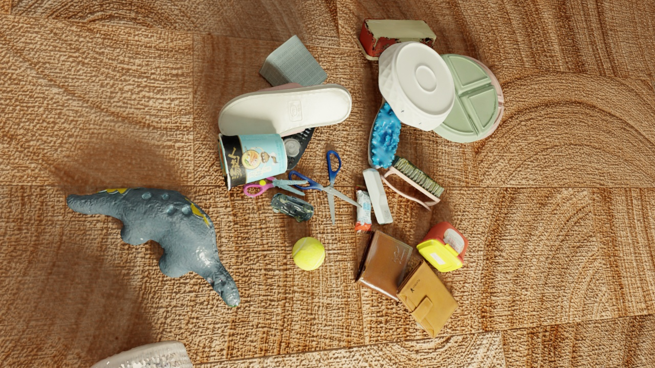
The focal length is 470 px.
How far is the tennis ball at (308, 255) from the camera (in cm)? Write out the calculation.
Edge pixels: (308, 236), (308, 270)
True size parallel to the image plane ≈ 6.8 cm
Size in the image = 270 - 236 = 34 px
Distance from the camera = focal length × true size / size in the image = 470 × 6.8 / 34 = 94.0 cm
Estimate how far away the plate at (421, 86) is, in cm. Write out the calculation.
Edge pixels: (418, 42), (418, 129)
True size parallel to the image plane ≈ 19.0 cm
Size in the image = 129 - 42 = 87 px
Distance from the camera = focal length × true size / size in the image = 470 × 19.0 / 87 = 102.6 cm
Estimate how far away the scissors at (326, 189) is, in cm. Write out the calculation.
Edge pixels: (328, 150), (359, 207)
True size parallel to the image plane ≈ 13.7 cm
Size in the image = √((359 - 328)² + (207 - 150)²) = 65 px
Distance from the camera = focal length × true size / size in the image = 470 × 13.7 / 65 = 99.1 cm
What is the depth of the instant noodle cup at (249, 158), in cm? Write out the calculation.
Edge pixels: (220, 160), (287, 160)
True size parallel to the image plane ≈ 13.0 cm
Size in the image = 287 - 220 = 67 px
Distance from the camera = focal length × true size / size in the image = 470 × 13.0 / 67 = 91.2 cm
